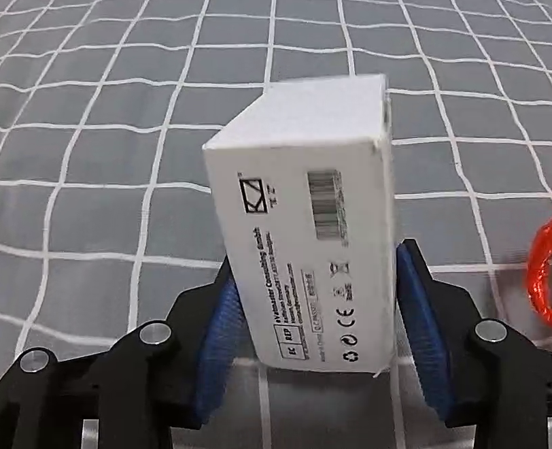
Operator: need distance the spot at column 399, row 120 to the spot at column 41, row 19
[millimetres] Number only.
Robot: 287
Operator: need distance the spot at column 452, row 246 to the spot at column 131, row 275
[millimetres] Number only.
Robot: 136
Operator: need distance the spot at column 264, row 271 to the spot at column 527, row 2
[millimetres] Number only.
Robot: 383
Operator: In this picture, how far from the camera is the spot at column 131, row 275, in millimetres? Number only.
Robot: 162
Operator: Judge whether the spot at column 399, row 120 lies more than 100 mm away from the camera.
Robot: yes
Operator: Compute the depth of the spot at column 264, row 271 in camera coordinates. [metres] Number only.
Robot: 0.095
